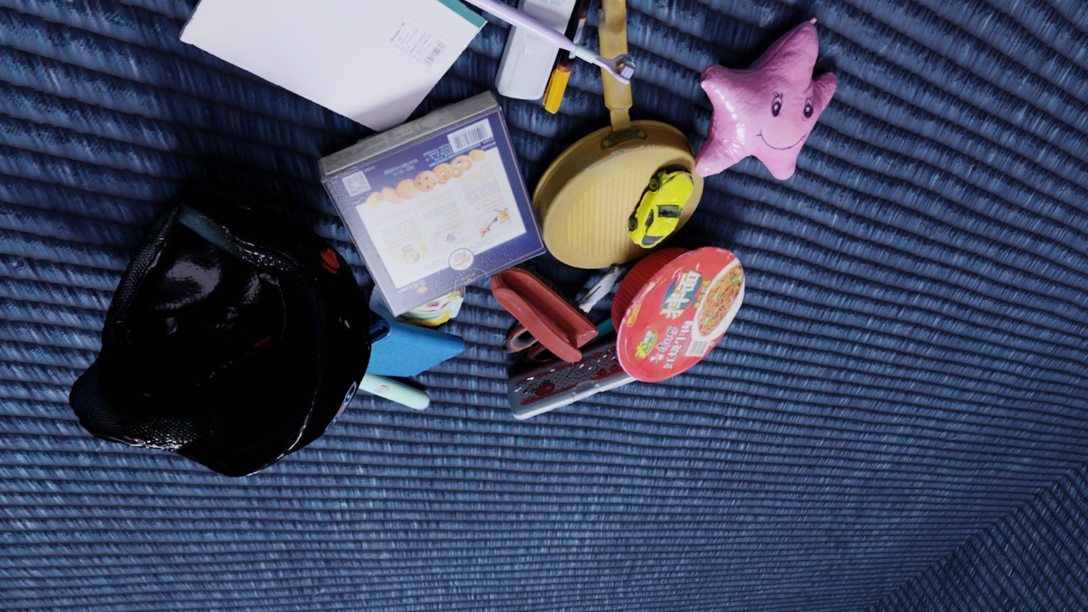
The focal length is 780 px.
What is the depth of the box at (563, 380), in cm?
106.9
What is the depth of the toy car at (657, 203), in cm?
84.9
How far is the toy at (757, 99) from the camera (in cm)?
81.6
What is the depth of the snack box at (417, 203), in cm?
78.6
